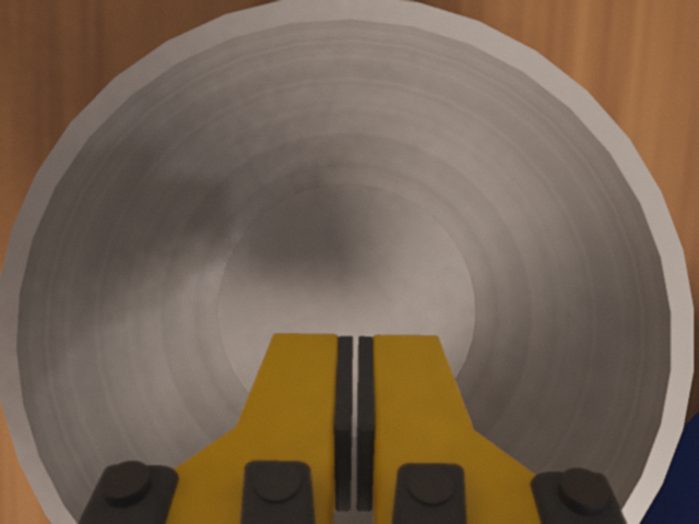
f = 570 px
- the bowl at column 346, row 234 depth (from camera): 10.7 centimeters
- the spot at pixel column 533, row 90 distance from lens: 7.5 centimeters
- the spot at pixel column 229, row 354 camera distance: 11.0 centimeters
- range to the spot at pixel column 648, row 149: 10.9 centimeters
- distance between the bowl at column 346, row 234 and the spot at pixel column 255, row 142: 2.4 centimeters
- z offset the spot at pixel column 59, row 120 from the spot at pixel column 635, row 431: 2.8 centimeters
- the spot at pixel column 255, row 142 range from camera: 9.6 centimeters
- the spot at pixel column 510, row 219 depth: 9.8 centimeters
